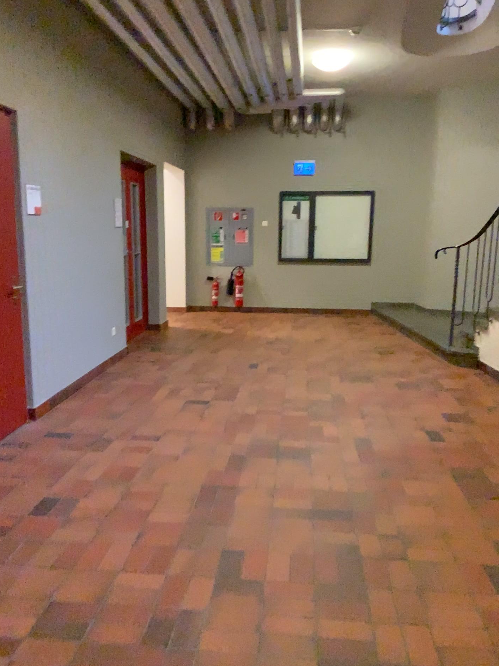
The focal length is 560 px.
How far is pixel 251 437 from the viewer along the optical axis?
3.90 m

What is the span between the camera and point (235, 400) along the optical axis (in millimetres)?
4729

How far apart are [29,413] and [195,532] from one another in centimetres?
203

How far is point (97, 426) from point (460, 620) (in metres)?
2.73

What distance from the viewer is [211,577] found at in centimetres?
233

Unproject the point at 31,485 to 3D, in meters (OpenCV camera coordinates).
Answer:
(-1.21, 0.84, 3.14)

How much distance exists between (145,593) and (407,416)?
107 inches

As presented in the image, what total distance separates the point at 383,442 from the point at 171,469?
1456 mm

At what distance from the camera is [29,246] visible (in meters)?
4.07

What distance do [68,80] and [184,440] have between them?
10.2 feet

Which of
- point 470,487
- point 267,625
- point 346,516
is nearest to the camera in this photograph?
point 267,625

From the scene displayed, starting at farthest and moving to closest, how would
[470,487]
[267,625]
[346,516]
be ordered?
[470,487]
[346,516]
[267,625]

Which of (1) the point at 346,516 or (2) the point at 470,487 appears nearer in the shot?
(1) the point at 346,516

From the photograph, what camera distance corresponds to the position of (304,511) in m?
2.89

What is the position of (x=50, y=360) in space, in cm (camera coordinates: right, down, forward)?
(-157, 22, 444)

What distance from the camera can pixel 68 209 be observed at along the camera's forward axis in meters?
4.71

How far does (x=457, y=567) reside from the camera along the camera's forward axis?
7.94 ft

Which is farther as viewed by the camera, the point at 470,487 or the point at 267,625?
the point at 470,487

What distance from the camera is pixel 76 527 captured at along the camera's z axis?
2700 mm

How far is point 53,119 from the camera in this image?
437cm

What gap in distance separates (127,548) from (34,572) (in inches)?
15.4

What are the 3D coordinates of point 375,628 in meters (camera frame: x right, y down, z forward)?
(0.46, 1.07, 2.05)
